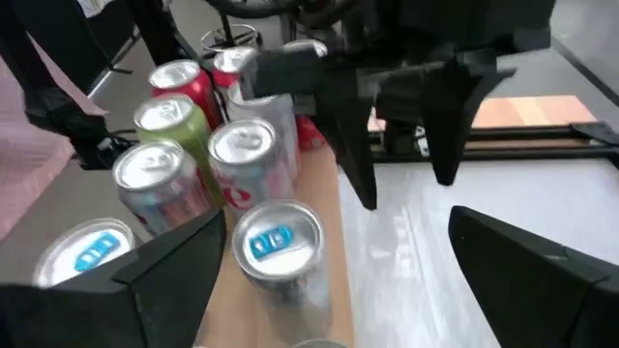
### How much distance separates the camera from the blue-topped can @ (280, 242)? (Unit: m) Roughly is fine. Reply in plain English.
Somewhere near 0.18 meters.

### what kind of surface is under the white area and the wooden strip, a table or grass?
a table-like surface

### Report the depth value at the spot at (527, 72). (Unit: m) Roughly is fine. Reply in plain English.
Around 2.09 meters.

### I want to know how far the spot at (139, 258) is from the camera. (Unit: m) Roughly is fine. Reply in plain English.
That's 0.07 meters.

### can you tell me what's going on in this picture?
a bunch of drink cans stand together on the left while black robot grippers reach in over a white and wooden surface.

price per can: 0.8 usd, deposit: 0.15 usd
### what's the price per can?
the price per can is 0.8 usd.

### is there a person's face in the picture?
no, there isn't

